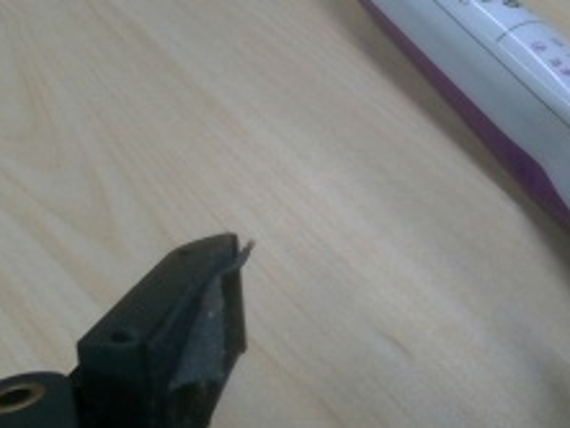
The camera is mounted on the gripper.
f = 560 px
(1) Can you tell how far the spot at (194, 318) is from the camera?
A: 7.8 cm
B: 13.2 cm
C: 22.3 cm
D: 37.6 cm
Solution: A
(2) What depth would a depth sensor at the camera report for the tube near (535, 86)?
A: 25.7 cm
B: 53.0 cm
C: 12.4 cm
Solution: C
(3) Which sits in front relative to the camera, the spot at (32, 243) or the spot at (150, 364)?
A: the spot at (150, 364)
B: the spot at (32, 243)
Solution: A
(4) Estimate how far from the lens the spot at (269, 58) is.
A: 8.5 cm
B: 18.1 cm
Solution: B
